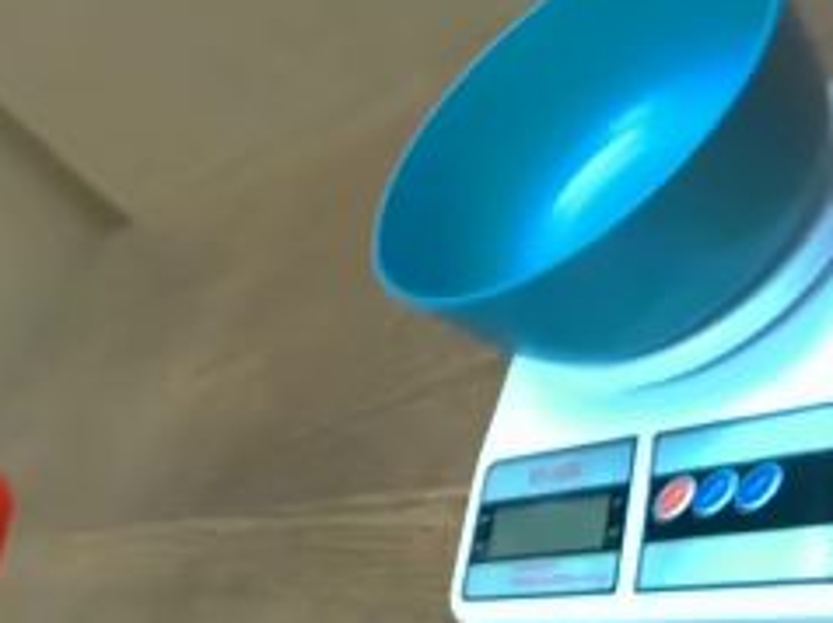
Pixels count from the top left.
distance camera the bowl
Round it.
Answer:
45cm
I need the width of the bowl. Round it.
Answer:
14cm
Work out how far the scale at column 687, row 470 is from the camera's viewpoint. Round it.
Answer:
36cm
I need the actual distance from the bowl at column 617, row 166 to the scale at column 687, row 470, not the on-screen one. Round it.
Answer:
14cm
